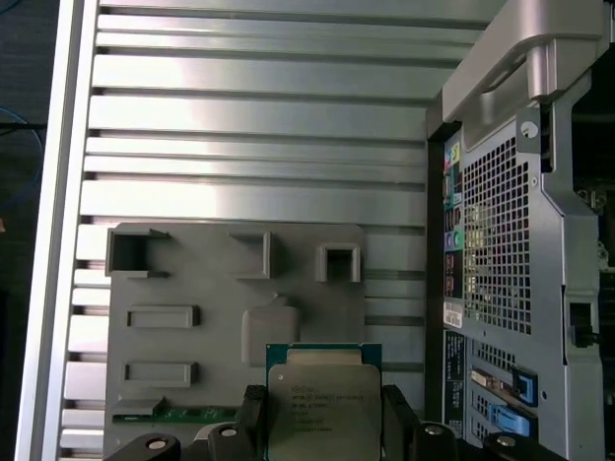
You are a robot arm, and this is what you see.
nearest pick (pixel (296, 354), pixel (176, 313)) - Pixel (296, 354)
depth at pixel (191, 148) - 35.3 cm
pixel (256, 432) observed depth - 11.9 cm
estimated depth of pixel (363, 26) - 36.5 cm
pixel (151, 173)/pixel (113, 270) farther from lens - Pixel (151, 173)
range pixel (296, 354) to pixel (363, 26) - 32.8 cm
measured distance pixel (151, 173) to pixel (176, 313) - 12.8 cm
